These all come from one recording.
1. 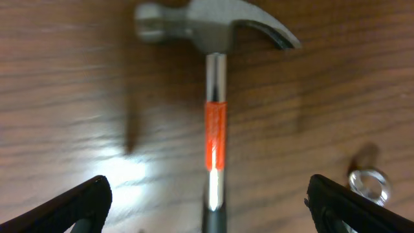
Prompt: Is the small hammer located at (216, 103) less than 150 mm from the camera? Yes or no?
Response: Yes.

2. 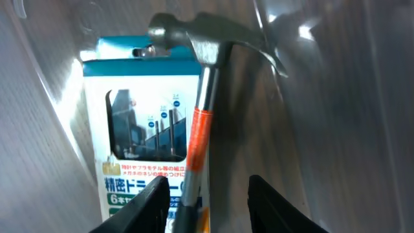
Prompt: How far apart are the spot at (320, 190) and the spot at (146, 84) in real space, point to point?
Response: 154 mm.

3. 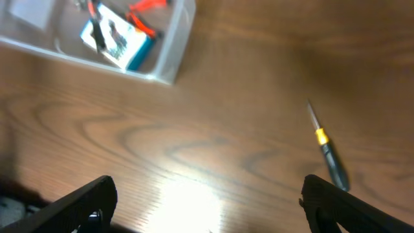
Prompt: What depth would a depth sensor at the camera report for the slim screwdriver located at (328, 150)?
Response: 323 mm.

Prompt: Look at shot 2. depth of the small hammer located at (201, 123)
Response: 114 mm.

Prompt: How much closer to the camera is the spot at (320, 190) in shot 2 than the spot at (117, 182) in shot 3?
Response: 224 mm.

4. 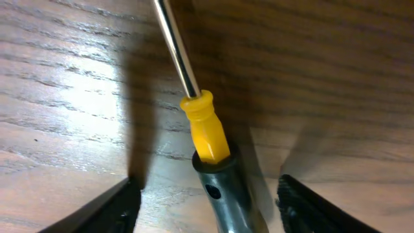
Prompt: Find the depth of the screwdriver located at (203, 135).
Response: 68 mm.

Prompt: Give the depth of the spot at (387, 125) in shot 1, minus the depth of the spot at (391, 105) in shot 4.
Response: 38 mm.

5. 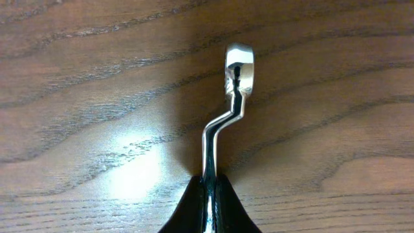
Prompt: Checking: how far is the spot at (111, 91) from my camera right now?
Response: 83 mm.

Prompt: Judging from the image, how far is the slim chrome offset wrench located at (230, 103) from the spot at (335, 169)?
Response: 55 mm.

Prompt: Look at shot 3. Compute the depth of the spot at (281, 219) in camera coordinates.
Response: 334 mm.

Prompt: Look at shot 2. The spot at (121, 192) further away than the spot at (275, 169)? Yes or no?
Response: No.

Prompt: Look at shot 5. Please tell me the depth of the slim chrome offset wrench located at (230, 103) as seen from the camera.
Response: 83 mm.

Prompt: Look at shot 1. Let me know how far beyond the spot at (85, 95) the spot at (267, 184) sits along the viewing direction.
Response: 23 mm.

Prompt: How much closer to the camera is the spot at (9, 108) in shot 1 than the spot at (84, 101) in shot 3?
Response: 316 mm.

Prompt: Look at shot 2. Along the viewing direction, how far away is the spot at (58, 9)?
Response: 142 mm.

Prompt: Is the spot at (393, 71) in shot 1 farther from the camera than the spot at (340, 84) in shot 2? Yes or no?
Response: No.

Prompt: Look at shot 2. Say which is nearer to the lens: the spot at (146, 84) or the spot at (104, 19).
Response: The spot at (146, 84).

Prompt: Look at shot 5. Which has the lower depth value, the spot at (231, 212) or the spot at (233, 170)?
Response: The spot at (231, 212).

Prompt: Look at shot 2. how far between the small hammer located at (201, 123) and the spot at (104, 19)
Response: 101 mm.

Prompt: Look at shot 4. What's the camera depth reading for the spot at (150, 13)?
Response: 60 mm.

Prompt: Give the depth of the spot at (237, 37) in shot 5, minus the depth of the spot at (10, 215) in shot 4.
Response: -28 mm.

